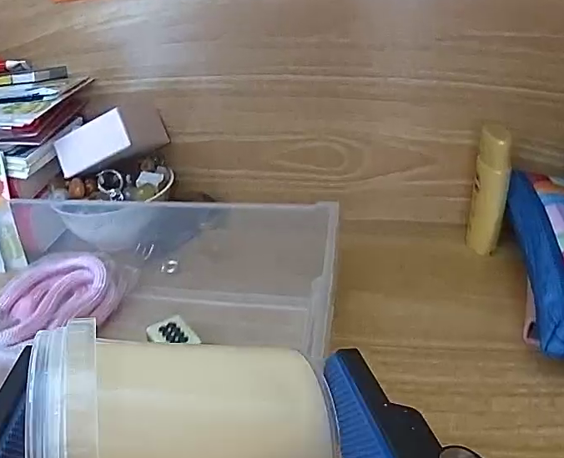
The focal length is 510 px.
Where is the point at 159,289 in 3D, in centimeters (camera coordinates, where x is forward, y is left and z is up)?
(38.4, 9.2, -4.6)

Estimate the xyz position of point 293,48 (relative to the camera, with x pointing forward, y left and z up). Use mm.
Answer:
(404, -13, 146)

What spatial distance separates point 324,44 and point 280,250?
17.3 cm

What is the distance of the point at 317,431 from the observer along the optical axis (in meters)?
0.105

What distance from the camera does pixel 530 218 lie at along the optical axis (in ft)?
1.138

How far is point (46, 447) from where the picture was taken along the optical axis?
3.24 inches

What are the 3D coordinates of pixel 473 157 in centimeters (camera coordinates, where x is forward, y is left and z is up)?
(42.2, -16.7, 6.1)

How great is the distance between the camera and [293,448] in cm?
10.1

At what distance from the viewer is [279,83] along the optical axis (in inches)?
16.57

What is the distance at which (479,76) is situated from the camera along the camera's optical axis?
1.272 feet

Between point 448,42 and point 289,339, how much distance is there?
0.259 meters

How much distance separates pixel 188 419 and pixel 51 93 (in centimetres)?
37.1

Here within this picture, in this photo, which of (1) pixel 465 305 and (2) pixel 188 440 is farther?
(1) pixel 465 305

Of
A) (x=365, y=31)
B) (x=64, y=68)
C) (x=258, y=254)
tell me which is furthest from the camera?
(x=64, y=68)

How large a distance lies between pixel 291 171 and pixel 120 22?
20.1 cm

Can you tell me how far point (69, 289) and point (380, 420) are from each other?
0.308 meters

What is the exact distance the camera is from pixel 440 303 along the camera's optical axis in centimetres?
36.5

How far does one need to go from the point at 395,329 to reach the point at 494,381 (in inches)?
3.10

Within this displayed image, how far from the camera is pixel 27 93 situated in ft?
1.252

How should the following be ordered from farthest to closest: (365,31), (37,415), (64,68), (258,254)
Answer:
(64,68)
(365,31)
(258,254)
(37,415)

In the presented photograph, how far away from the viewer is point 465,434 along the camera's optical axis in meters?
0.264

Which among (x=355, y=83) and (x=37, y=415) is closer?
(x=37, y=415)
